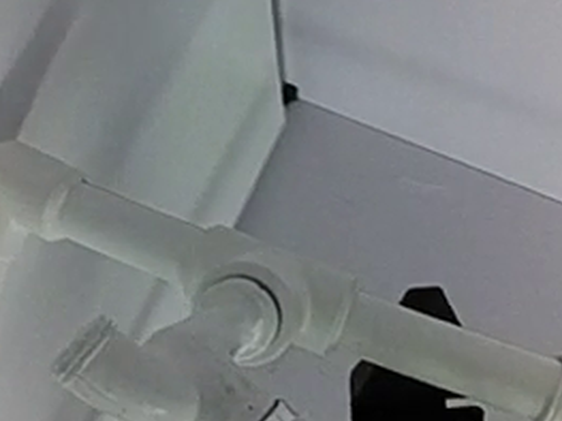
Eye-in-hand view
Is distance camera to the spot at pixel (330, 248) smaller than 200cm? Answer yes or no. yes
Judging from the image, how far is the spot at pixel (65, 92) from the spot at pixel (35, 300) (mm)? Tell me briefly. From the spot at pixel (65, 92) to the spot at pixel (35, 300) it is 139mm.
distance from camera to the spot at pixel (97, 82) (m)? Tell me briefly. Looking through the camera, the spot at pixel (97, 82) is about 0.395m away.
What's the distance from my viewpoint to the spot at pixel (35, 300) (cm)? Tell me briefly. The camera sees the spot at pixel (35, 300) at a depth of 43.1cm.
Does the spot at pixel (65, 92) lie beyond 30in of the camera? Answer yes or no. no
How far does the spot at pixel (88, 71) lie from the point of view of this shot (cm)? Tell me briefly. The estimated depth of the spot at pixel (88, 71) from the camera is 38.0cm.
